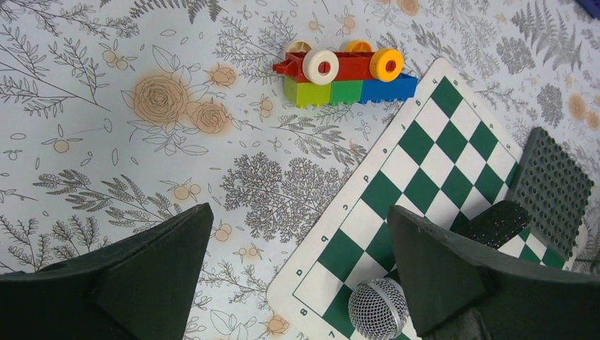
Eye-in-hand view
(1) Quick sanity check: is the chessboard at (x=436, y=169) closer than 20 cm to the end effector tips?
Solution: No.
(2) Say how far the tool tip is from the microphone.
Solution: 14.9 cm.
